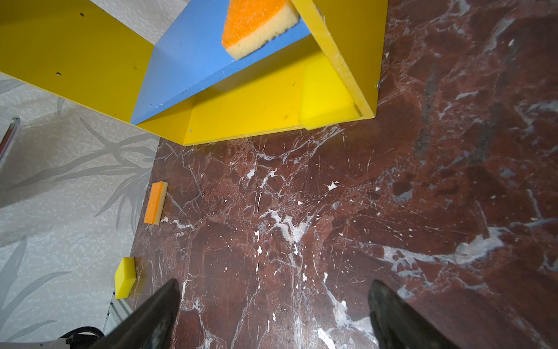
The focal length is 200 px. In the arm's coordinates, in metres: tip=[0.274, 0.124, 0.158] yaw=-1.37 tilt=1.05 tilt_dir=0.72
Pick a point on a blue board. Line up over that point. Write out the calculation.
Blue board: at (190, 62)
Going straight down, the gripper lands at: (366, 272)
Gap right in the image ≈ -0.143 m
Gap up in the image ≈ 0.254 m
Image right, in the arm's axes = (cos(yaw), sin(yaw)) = (cos(-1.37), sin(-1.37)) = (0.199, -0.980)
Image up, in the arm's axes = (-sin(yaw), cos(yaw)) = (0.980, 0.199)
Move = gap right * image right + gap up * image up = -0.143 * (0.199, -0.980) + 0.254 * (0.980, 0.199) = (0.220, 0.191) m
Goal = tip + move = (0.274, 0.124) + (0.220, 0.191) = (0.494, 0.315) m
Distance to move = sqrt(0.220^2 + 0.191^2) = 0.291 m
Lined up to begin with (within 0.02 m)? 0.291 >= 0.02, so no
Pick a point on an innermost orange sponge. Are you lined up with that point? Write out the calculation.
Innermost orange sponge: at (258, 19)
Going straight down, the gripper lands at: (366, 272)
Gap right in the image ≈ 0.004 m
Gap up in the image ≈ 0.161 m
Image right, in the arm's axes = (cos(yaw), sin(yaw)) = (cos(-1.37), sin(-1.37)) = (0.199, -0.980)
Image up, in the arm's axes = (-sin(yaw), cos(yaw)) = (0.980, 0.199)
Move = gap right * image right + gap up * image up = 0.004 * (0.199, -0.980) + 0.161 * (0.980, 0.199) = (0.159, 0.028) m
Goal = tip + move = (0.274, 0.124) + (0.159, 0.028) = (0.433, 0.152) m
Distance to move = sqrt(0.159^2 + 0.028^2) = 0.161 m
Lined up (within 0.02 m)? 0.161 >= 0.02, so no
